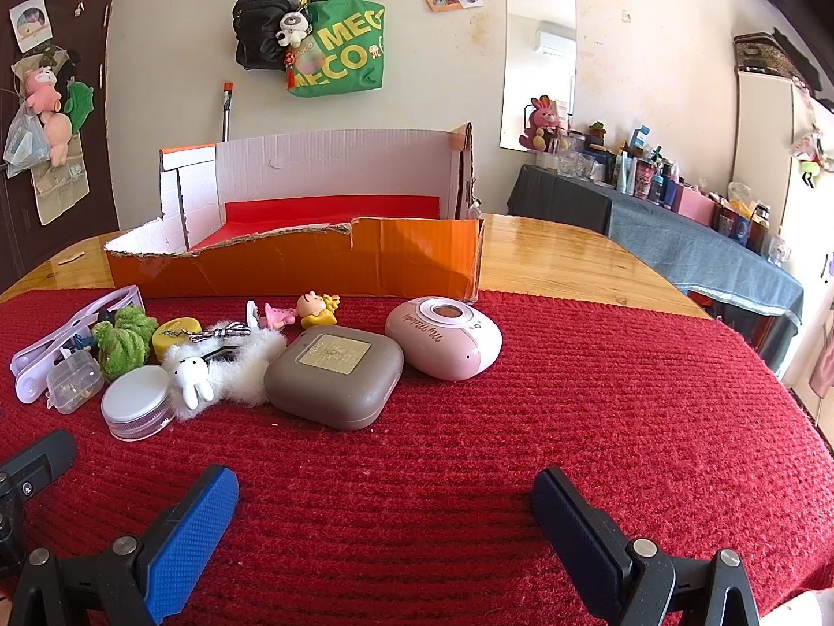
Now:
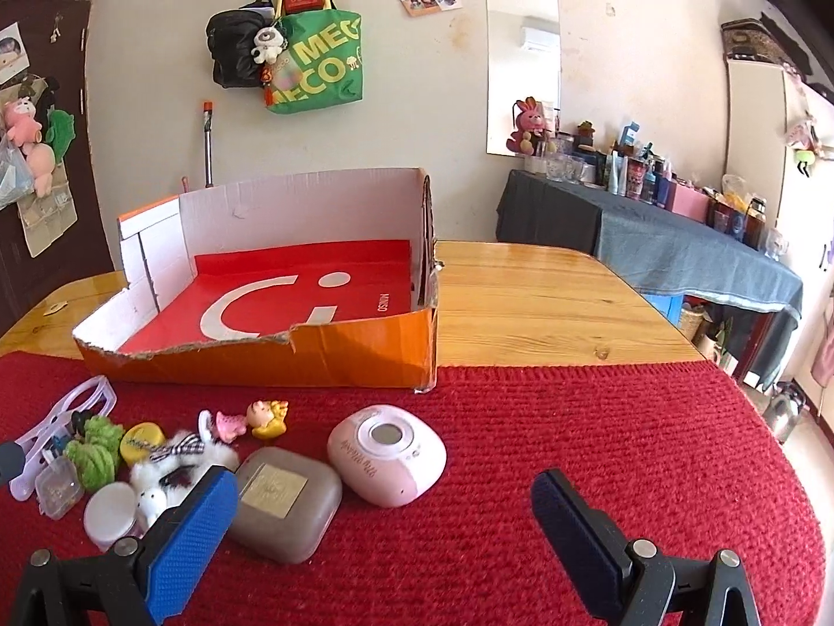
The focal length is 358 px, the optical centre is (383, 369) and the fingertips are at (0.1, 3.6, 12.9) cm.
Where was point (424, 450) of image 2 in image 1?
[484, 326]
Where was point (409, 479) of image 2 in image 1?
[474, 347]
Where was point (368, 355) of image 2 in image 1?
[420, 259]
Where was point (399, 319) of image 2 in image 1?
[451, 225]
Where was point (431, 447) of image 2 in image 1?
[489, 326]
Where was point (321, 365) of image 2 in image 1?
[373, 268]
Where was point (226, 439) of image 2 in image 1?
[273, 326]
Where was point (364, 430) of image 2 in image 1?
[425, 307]
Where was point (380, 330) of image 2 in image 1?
[434, 234]
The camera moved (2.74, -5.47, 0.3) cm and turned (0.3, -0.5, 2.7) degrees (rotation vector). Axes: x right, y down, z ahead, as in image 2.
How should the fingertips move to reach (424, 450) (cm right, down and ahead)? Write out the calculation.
Same point in image 1: (484, 326)
Lens distortion: small
Corrected for the turn = (484, 326) rotated by (-0.3, 0.5, -2.7) degrees = (485, 323)
Shift in y = 323 − 450 = -127 px
Pixels from centre = 323 − 369 = -46 px
Depth = (focal length × move down − pixels from centre × move ahead) ÷ shift = (358 × (-5.47) − (-46) × 0.3) ÷ (-127) = (-1958.26 − (-13.8)) ÷ (-127) = -1944.46 ÷ (-127) = 15.3 cm
Right of the camera = (x − centre x) × depth ÷ focal length = (424 − 383) × 15.3 ÷ 358 = 1.8 cm
Down from the camera = (y − centre y) × depth ÷ focal length = (450 − 369) × 15.3 ÷ 358 = 3.5 cm
Offset = (right, down, depth) − fingertips = (1.8, 3.5, 15.3) − (0.1, 3.6, 12.9) = (1.7, -0.1, 2.4) cm
If I closed now, would that point be between the fingertips? no
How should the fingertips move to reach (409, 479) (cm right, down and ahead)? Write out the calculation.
Same point in image 1: (474, 347)
Lens distortion: small
Corrected for the turn = (474, 347) rotated by (-0.3, 0.5, -2.7) degrees = (476, 344)
Shift in y = 344 − 479 = -135 px
Pixels from centre = 344 − 369 = -25 px
Depth = (focal length × move down − pixels from centre × move ahead) ÷ shift = (358 × (-5.47) − (-25) × 0.3) ÷ (-135) = (-1958.26 − (-7.5)) ÷ (-135) = -1950.76 ÷ (-135) = 14.5 cm
Right of the camera ≈ 1.1 cm
Down from the camera ≈ 4.6 cm
Offset = (right, down, depth) − fingertips = (1.1, 4.6, 14.5) − (0.1, 3.6, 12.9) = (1.0, 1.0, 1.6) cm
If I closed now, would that point be between the fingertips? maybe
